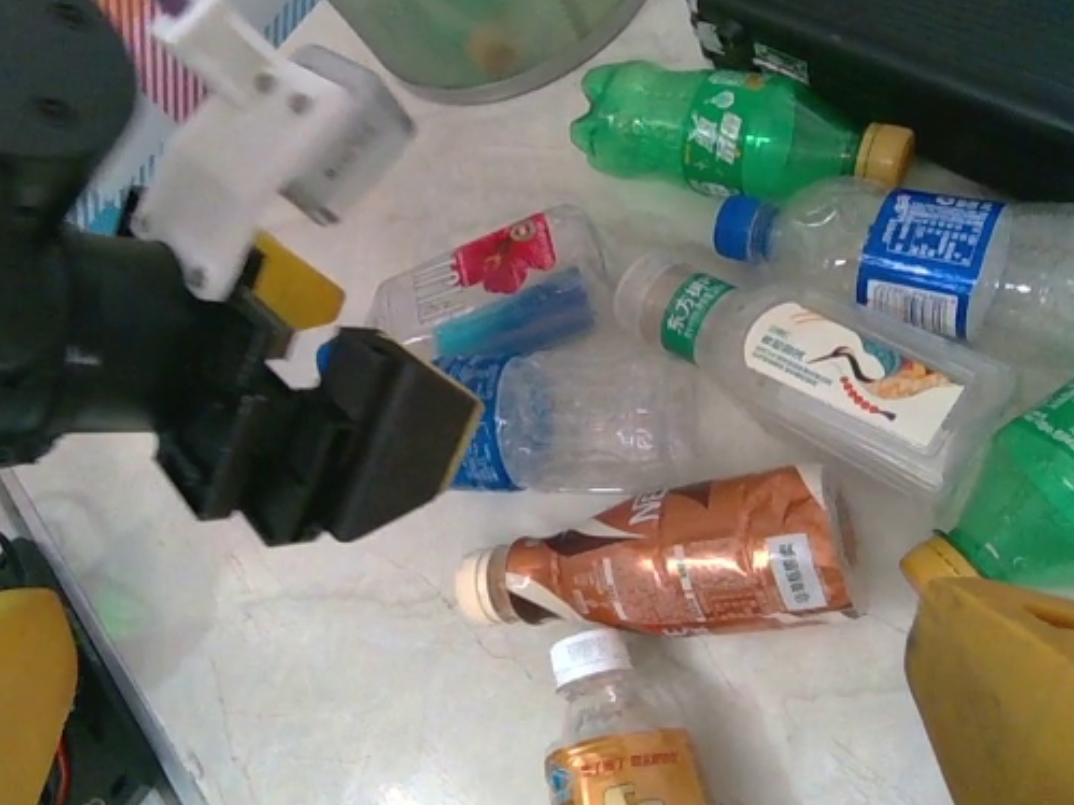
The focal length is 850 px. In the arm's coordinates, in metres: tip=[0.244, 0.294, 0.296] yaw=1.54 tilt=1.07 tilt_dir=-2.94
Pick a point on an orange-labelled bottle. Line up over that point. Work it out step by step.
Orange-labelled bottle: pixel (623, 769)
Going straight down, the gripper lands at: (784, 777)
Gap right in the picture ≈ -0.047 m
Gap up in the picture ≈ 0.002 m
Picture right, in the arm's axes = (cos(yaw), sin(yaw)) = (cos(1.54), sin(1.54)) = (0.031, 1.000)
Picture up, in the arm's axes = (-sin(yaw), cos(yaw)) = (-1.000, 0.031)
Move = gap right × picture right + gap up × picture up = -0.047 × (0.031, 1.000) + 0.002 × (-1.000, 0.031) = (-0.003, -0.047) m
Target = tip + move = (0.244, 0.294) + (-0.003, -0.047) = (0.241, 0.247) m
Distance to move = √((-0.003)² + (-0.047)²) = 0.047 m
Lined up before moving (within 0.02 m)? 0.047 ≥ 0.02, so no
